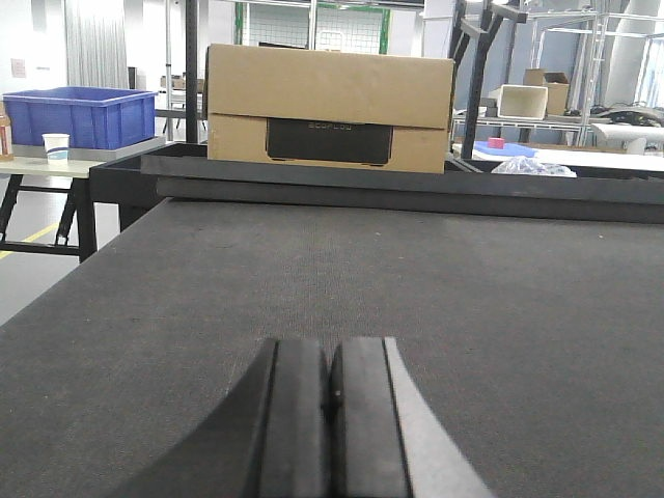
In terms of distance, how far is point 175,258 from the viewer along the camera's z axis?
655mm

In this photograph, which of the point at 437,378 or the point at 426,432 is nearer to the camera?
the point at 426,432

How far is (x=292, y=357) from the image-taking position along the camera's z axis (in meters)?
0.098

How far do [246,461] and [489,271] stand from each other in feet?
2.109

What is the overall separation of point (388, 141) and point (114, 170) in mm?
691

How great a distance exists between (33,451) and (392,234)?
22.81 inches

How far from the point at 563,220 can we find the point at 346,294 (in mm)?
564

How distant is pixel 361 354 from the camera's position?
10.1cm

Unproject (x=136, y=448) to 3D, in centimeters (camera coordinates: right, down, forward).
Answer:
(-11.7, 14.1, 32.9)

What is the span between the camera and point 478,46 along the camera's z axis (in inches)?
63.52

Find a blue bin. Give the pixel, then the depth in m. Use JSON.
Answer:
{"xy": [77, 117], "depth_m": 1.396}

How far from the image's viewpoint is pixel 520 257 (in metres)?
0.731

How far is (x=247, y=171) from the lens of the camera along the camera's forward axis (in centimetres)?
92.1

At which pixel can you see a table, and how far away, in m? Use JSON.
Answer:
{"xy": [40, 164], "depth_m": 1.334}

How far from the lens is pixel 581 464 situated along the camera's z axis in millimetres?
331

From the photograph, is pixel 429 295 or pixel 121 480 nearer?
pixel 121 480

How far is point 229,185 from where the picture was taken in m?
0.932

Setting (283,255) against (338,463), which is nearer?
(338,463)

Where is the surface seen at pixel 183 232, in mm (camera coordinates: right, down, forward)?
(-203, 10, 762)
